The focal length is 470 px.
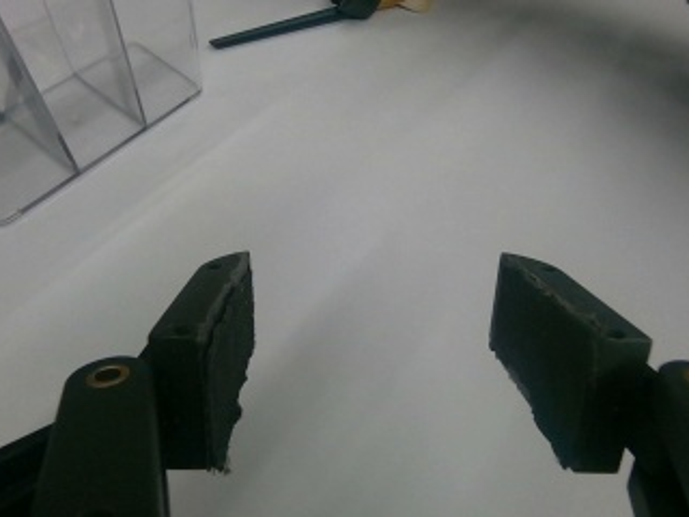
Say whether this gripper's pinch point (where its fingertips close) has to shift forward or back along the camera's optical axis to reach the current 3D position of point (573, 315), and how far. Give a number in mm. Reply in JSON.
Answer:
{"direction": "back", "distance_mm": 37}

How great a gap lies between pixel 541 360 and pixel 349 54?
25.9 centimetres

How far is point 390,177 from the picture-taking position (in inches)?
9.93

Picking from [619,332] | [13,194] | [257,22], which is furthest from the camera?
[257,22]

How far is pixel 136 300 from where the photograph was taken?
0.644 feet

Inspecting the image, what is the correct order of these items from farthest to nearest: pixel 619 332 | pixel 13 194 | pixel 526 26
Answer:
pixel 526 26
pixel 13 194
pixel 619 332

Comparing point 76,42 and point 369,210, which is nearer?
point 76,42

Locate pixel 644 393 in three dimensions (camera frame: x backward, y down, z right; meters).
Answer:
(-0.070, 0.020, 0.044)

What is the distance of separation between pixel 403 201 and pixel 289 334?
0.095 metres

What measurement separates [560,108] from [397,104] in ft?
0.364

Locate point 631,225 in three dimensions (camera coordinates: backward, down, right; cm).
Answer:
(-26.4, -1.9, 16.1)

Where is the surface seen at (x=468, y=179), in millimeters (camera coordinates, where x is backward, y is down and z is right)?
(-261, -44, 68)

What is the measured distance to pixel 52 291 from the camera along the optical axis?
0.192 meters

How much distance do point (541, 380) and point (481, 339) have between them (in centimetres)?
13.5

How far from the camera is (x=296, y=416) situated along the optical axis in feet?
0.607

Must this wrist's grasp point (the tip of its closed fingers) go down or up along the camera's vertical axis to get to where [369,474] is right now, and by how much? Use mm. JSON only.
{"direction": "down", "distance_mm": 76}

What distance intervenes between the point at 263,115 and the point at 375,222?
89 millimetres

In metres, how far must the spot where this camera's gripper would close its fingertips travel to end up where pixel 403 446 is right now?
0.101

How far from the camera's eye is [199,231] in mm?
217

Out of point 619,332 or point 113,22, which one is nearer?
point 619,332

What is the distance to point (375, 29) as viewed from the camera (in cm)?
31.1

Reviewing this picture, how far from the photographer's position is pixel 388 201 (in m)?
0.245

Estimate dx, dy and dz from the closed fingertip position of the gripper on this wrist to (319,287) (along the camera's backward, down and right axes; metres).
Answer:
(-0.100, 0.006, -0.018)

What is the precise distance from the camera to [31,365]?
0.581 feet

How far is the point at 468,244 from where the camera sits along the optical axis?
23.9cm

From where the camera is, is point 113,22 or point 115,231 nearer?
point 113,22

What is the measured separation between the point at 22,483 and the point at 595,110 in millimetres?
347
